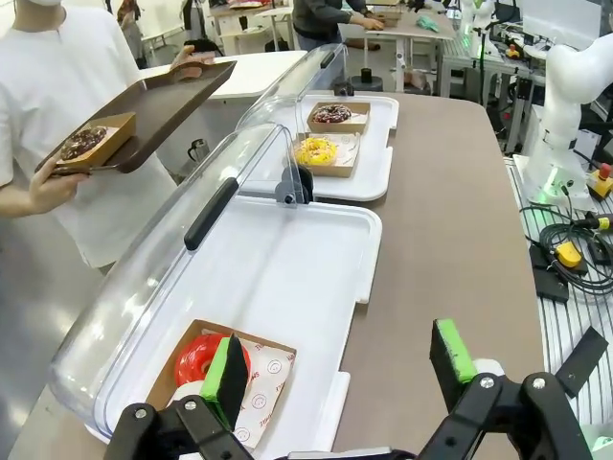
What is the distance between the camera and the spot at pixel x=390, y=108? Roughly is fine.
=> Around 34 in.
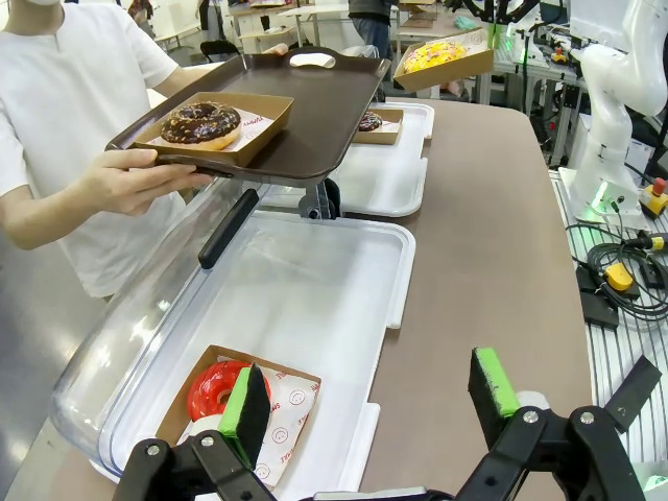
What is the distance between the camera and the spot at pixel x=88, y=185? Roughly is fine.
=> Around 14 in.
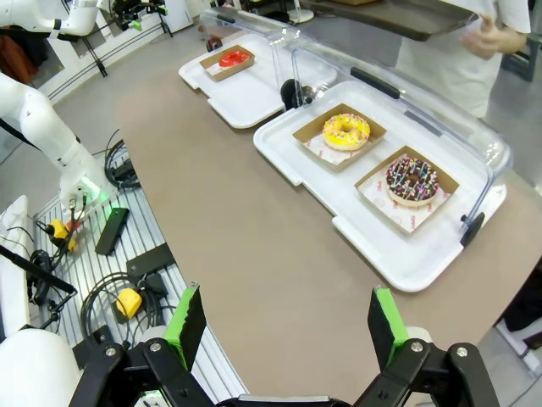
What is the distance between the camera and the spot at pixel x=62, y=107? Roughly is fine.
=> Around 126 in.
